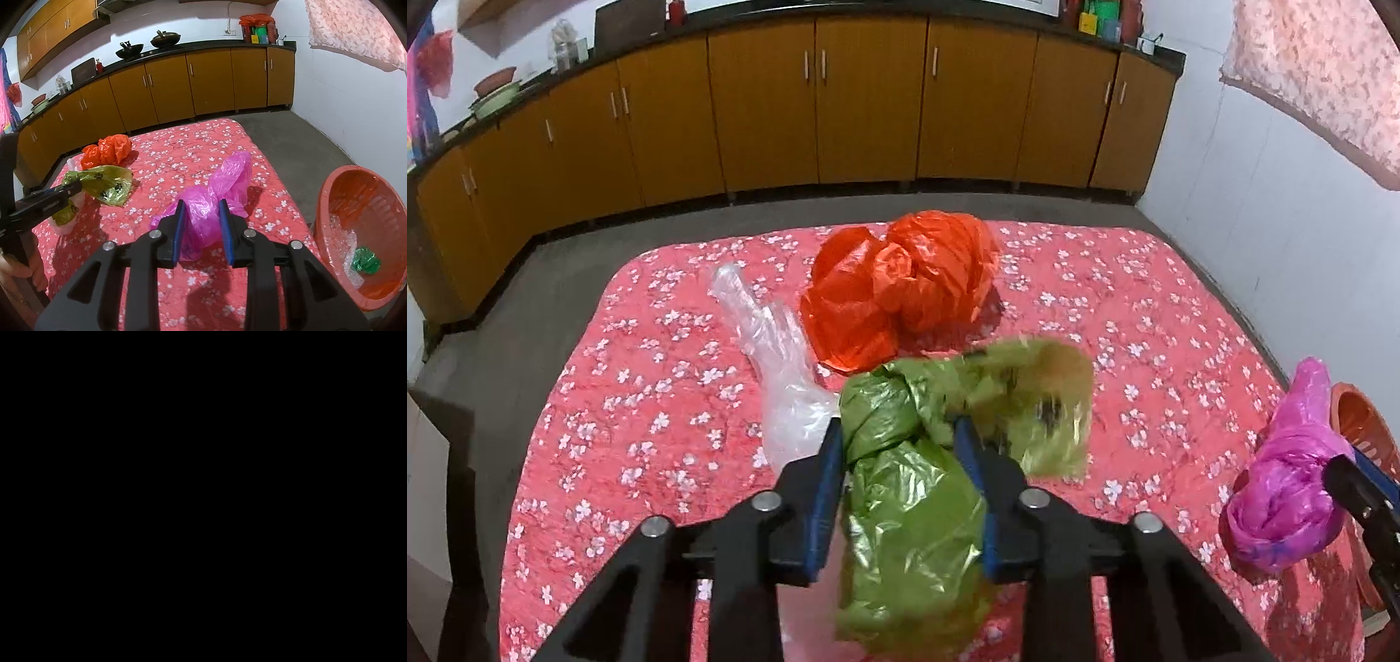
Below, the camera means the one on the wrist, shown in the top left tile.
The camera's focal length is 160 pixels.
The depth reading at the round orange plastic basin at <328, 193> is 17.6 cm.
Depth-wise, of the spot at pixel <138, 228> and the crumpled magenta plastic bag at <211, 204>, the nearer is the crumpled magenta plastic bag at <211, 204>.
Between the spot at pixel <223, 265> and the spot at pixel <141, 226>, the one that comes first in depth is the spot at pixel <223, 265>.
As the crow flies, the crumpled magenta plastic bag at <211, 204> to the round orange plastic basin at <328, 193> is 18.9 cm.
